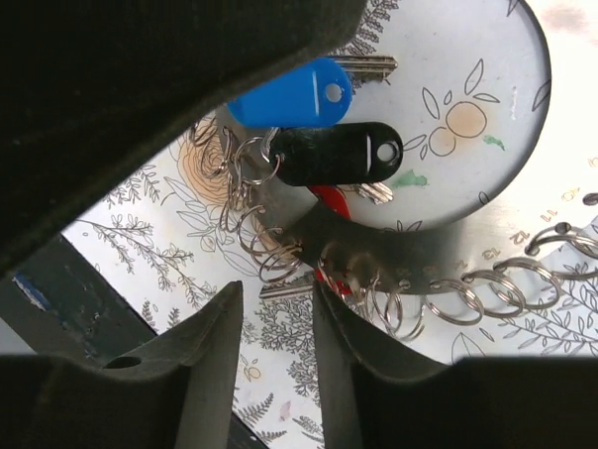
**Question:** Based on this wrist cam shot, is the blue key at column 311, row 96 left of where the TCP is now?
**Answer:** no

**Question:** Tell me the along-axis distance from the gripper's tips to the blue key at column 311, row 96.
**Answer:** Something like 3.8 cm.

